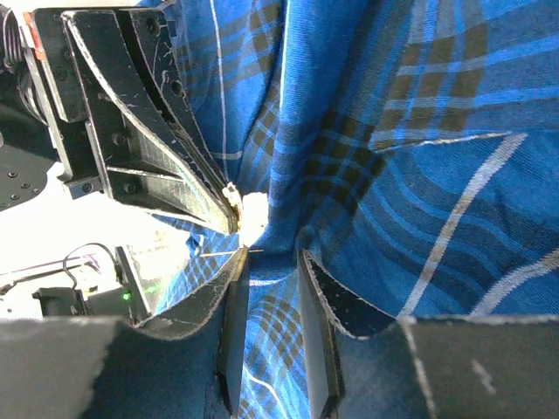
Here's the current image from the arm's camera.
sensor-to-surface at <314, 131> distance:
13.0 centimeters.
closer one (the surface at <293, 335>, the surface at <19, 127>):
The surface at <293, 335>.
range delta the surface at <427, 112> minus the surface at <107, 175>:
-9.8 centimeters.
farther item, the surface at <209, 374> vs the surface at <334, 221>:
The surface at <334, 221>.
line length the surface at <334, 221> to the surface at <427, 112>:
6.9 centimeters.
